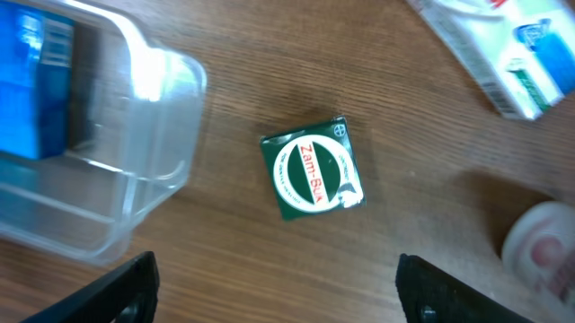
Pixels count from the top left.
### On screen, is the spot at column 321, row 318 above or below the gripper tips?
In the picture, the spot at column 321, row 318 is below the gripper tips.

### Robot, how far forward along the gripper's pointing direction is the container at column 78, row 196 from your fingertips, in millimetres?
Depth-wise, along the approach, the container at column 78, row 196 lies in front of the fingers by 151 millimetres.

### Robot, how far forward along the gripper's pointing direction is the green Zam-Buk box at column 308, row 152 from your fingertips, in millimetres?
Depth-wise, along the approach, the green Zam-Buk box at column 308, row 152 lies in front of the fingers by 109 millimetres.

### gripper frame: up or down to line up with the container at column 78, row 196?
In the gripper frame, the vertical direction toward the container at column 78, row 196 is down.

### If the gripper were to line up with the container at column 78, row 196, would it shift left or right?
In the photo, the container at column 78, row 196 is found to the left of the gripper.

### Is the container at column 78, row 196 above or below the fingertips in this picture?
In the picture, the container at column 78, row 196 is above the fingertips.

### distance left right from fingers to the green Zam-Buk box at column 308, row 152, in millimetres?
To line the gripper up with the green Zam-Buk box at column 308, row 152, it needs to move 15 millimetres to the right.

